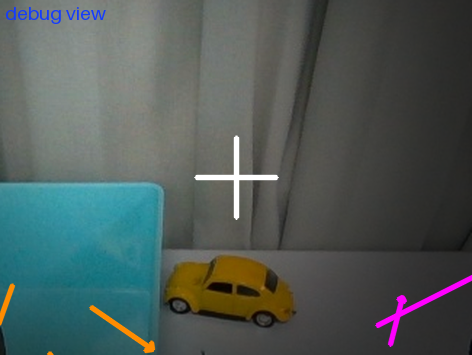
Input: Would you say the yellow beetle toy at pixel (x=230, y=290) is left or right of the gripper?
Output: Hmm, right.
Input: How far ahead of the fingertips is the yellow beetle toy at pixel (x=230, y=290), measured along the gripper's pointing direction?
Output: Approx. 284 millimeters.
